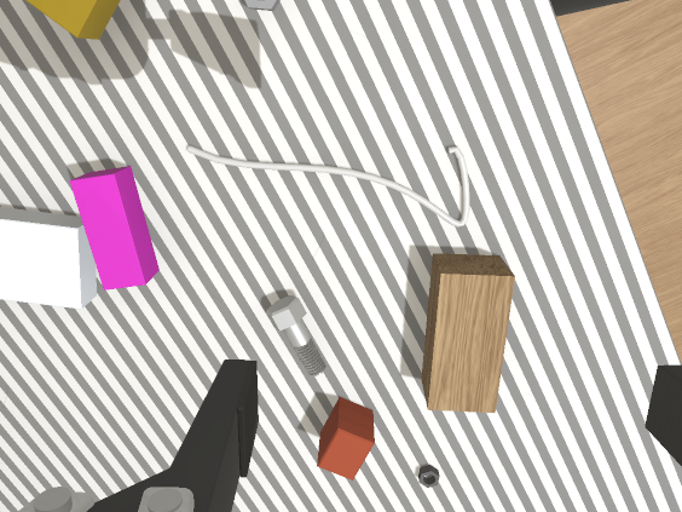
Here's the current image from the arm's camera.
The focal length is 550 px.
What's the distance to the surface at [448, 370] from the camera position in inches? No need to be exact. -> About 16 inches from the camera.
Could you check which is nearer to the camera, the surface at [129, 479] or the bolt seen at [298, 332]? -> The bolt seen at [298, 332] is closest.
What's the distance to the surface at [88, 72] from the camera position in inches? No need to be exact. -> About 15 inches from the camera.
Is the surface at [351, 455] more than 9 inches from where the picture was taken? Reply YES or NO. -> YES
